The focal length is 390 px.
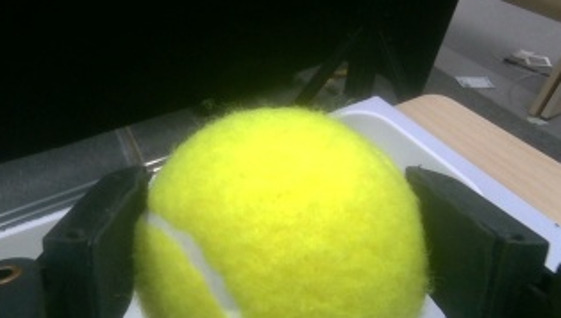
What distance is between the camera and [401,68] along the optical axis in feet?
4.568

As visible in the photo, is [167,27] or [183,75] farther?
[183,75]

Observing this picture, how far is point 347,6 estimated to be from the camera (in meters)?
1.284

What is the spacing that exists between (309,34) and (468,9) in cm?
153.2

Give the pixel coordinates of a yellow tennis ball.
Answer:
(283, 245)

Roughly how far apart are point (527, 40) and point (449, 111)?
6.581 ft

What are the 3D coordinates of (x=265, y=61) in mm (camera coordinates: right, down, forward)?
(-53, -322, 1290)

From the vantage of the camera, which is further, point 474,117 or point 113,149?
point 113,149

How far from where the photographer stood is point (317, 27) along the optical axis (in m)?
1.296

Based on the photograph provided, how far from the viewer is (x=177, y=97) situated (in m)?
1.202

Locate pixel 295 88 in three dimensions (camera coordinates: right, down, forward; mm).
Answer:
(60, -299, 1667)

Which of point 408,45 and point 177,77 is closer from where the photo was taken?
point 177,77

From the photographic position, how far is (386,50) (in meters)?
1.373

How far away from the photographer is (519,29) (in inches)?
85.77

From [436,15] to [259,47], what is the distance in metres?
0.534

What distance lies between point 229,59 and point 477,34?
1.534 meters

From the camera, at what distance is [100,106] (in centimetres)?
107.5

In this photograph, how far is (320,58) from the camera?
1410 mm
